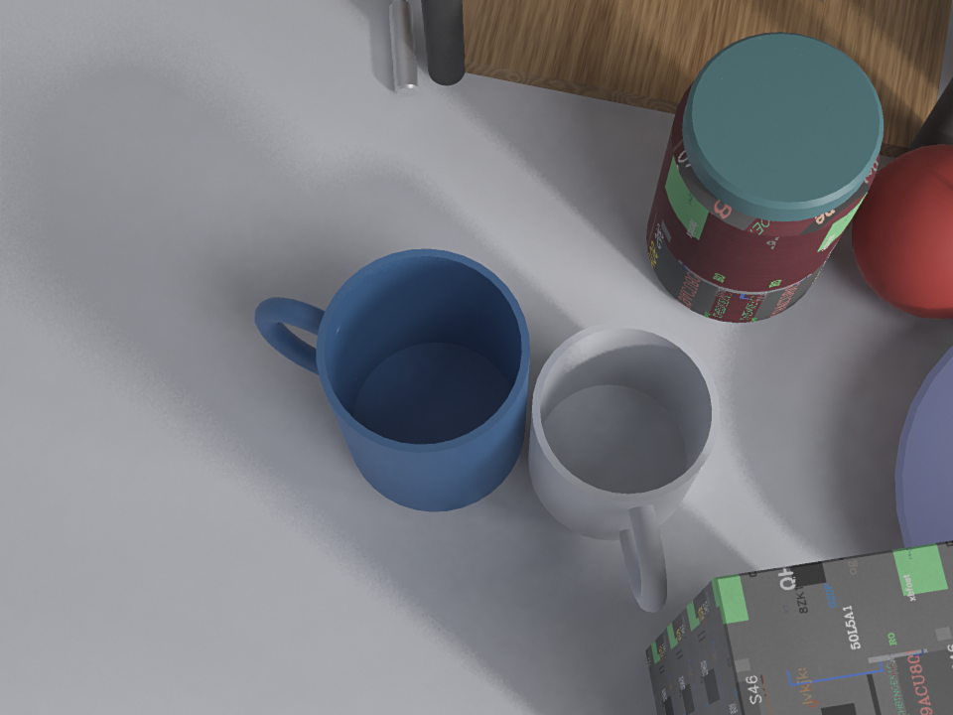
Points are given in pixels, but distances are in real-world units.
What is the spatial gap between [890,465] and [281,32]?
346mm

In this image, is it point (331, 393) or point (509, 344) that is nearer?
point (331, 393)

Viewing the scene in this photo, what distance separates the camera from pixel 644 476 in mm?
606

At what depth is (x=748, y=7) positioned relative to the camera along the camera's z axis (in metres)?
0.665

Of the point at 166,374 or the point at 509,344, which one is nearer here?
the point at 509,344

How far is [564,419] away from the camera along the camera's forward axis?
0.614 meters

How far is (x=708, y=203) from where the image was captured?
0.532m

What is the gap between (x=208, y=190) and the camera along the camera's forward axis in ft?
2.147

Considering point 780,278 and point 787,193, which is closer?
point 787,193

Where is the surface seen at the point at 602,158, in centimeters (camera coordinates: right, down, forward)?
(5.8, -9.2, 65.6)

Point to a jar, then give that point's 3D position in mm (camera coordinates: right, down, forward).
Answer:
[762, 175], at (104, -66, 515)

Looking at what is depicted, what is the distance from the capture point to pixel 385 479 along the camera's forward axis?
0.566 meters

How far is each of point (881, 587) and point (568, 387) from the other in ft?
0.739

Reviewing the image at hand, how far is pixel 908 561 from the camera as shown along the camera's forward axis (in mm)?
398

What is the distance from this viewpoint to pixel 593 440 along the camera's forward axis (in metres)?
0.611

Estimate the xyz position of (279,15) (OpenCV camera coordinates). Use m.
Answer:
(-0.095, -0.165, 0.681)

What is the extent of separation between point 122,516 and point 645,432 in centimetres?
22.8

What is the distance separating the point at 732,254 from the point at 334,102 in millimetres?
217
